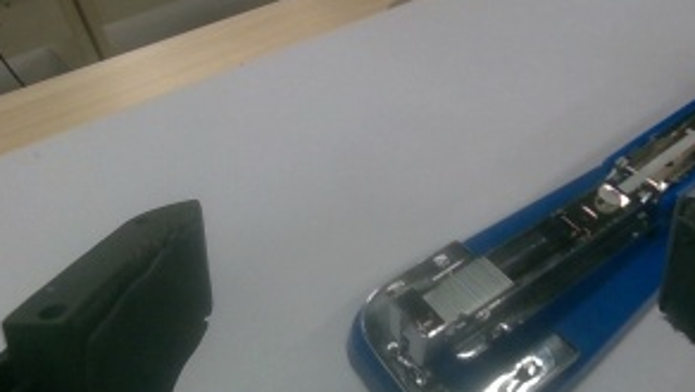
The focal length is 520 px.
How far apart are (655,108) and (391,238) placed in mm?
153

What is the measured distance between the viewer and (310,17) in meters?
0.38

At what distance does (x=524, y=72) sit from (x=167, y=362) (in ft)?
0.81

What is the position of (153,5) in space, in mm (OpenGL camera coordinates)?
(-496, 491, -1357)

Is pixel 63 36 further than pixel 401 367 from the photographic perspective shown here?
Yes

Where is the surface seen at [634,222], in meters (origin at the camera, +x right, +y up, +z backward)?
(0.094, -0.009, -0.162)

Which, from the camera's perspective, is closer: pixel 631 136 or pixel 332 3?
pixel 631 136

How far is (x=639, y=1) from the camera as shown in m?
0.32

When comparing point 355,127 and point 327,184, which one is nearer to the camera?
point 327,184

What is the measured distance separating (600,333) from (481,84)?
152mm

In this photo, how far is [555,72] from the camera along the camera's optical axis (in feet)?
0.88

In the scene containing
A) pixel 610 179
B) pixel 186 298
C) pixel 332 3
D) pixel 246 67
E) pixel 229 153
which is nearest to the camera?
pixel 186 298

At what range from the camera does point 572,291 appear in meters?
0.15

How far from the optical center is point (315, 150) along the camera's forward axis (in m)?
0.24

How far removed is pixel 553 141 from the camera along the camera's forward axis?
0.757 ft

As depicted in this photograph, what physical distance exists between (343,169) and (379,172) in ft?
0.05

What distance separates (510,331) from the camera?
14.2cm

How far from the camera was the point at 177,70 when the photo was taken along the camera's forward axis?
0.34m

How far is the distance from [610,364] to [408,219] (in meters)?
0.09

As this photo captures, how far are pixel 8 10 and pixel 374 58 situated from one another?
1196 mm

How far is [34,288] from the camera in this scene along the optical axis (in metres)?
0.19

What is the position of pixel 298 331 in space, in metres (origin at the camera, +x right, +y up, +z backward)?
(-0.016, -0.045, -0.173)

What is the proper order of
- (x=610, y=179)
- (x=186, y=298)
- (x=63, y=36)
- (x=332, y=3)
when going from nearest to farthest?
(x=186, y=298), (x=610, y=179), (x=332, y=3), (x=63, y=36)
